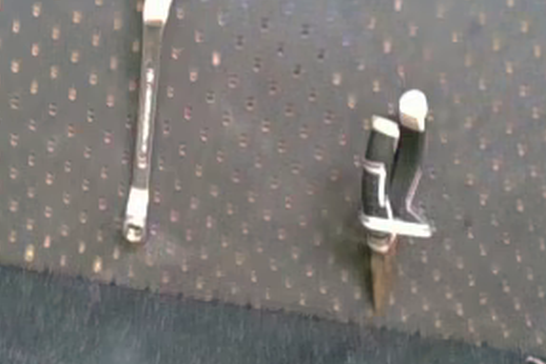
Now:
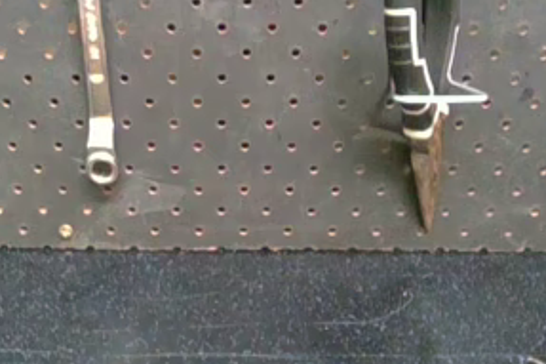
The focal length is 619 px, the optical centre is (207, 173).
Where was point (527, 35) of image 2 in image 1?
[473, 184]
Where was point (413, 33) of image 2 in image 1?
[382, 183]
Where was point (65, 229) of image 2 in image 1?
[96, 266]
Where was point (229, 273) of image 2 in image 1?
[218, 321]
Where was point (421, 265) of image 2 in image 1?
[366, 338]
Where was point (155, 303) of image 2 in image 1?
[159, 339]
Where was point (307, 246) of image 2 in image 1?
[281, 308]
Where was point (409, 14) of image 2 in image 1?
[380, 170]
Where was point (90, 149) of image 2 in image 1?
[127, 215]
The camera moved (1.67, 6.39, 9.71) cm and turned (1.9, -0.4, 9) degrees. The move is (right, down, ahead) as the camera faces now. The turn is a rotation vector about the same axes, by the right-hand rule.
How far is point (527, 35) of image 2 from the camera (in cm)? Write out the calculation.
In image 1: (473, 184)
Lens distortion: small
Corrected for the turn = (473, 184) rotated by (-1.9, 0.4, -9) degrees = (478, 162)
Parallax in y = 162 - 35 = 127 px
Pixels from centre = 162 - 173 = -11 px
Depth = (focal length × move down - pixels from centre × move ahead) / parallax = (619 × 6.39 - (-11) × 9.71) / 127 = (3955.41 - (-106.81)) / 127 = 4062.22 / 127 = 32.0 cm
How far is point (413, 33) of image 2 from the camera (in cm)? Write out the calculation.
In image 1: (382, 183)
Lens distortion: small
Corrected for the turn = (382, 183) rotated by (-1.9, 0.4, -9) degrees = (388, 176)
Parallax in y = 176 - 33 = 143 px
Pixels from centre = 176 - 173 = 3 px
Depth = (focal length × move down - pixels from centre × move ahead) / parallax = (619 × 6.39 - 3 × 9.71) / 143 = (3955.41 - 29.13) / 143 = 3926.28 / 143 = 27.5 cm
